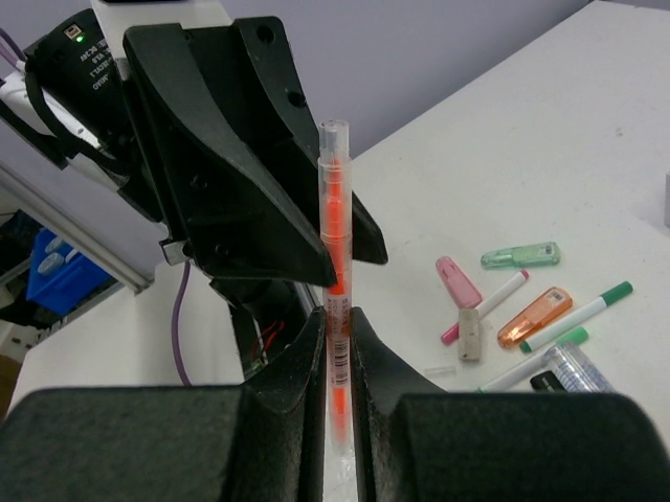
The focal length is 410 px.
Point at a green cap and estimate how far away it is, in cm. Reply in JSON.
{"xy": [620, 292], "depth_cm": 40.2}
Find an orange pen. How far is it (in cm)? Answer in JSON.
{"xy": [333, 131], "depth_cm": 11.0}
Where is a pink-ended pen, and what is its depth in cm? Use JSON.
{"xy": [515, 282], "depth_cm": 45.7}
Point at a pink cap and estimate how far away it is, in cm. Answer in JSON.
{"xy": [450, 337], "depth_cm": 45.4}
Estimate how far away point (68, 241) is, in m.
0.70
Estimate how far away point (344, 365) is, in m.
0.14
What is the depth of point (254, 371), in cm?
54.4
